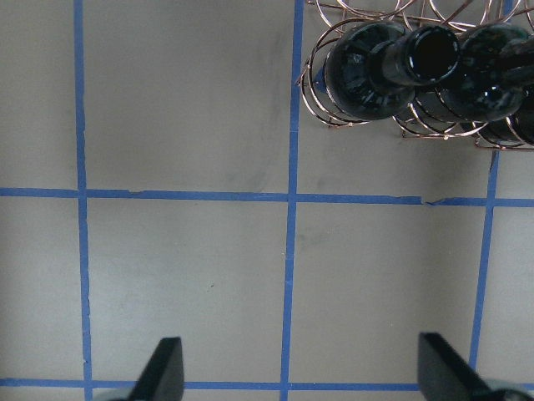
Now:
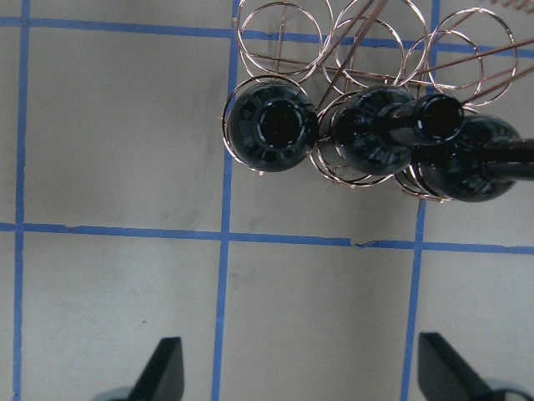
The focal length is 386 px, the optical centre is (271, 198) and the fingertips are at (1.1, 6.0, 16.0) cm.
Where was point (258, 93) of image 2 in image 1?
[358, 37]
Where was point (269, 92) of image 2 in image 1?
[370, 33]
